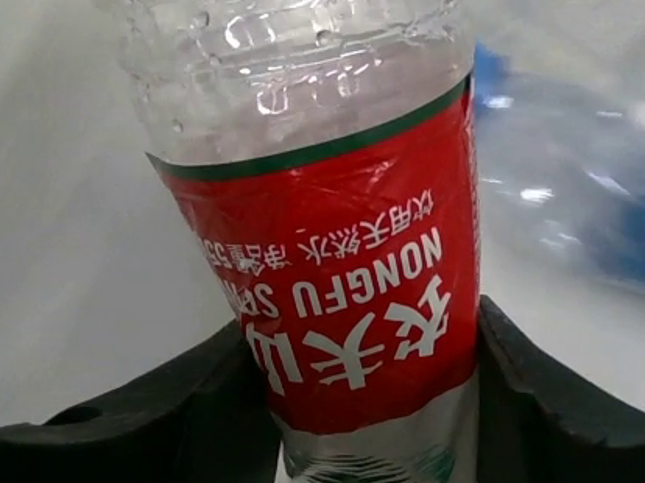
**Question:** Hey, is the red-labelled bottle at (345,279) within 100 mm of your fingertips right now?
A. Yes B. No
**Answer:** A

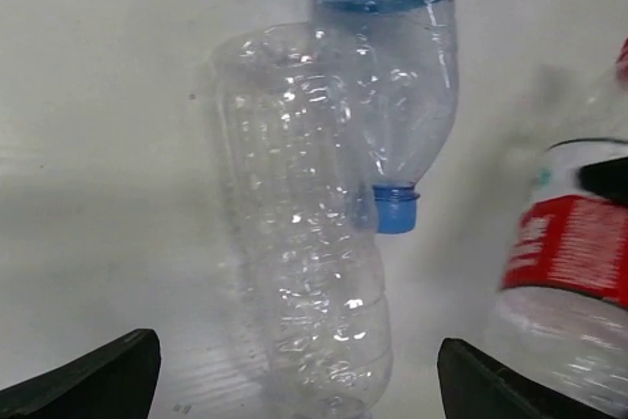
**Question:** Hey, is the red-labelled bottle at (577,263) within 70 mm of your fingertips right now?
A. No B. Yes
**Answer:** A

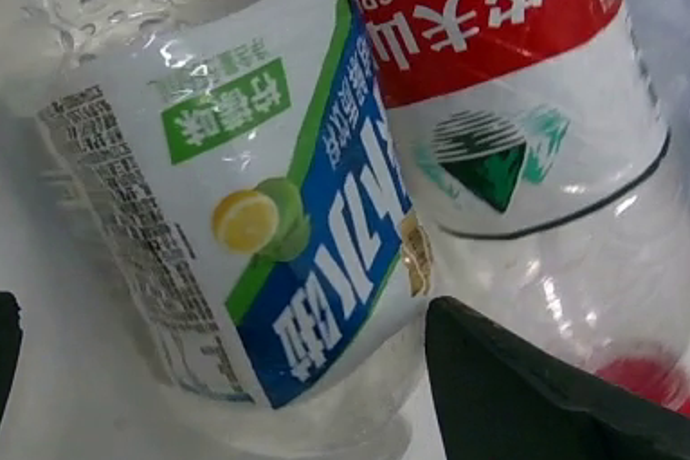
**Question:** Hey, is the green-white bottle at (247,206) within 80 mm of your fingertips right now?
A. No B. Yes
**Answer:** B

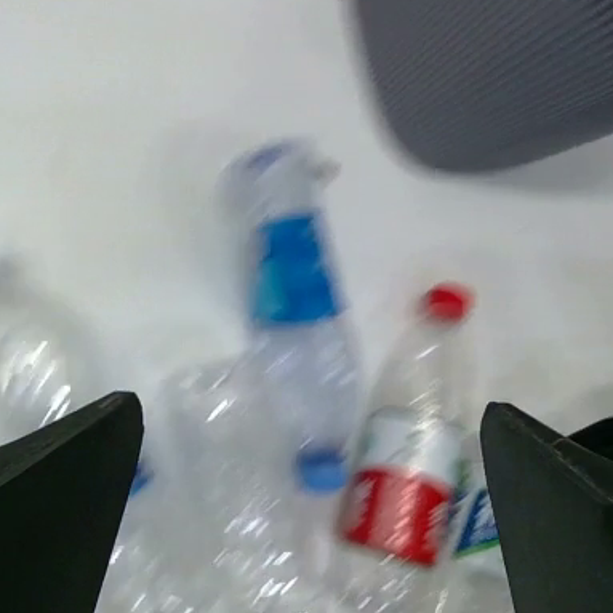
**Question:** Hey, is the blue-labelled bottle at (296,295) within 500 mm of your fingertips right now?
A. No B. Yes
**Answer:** B

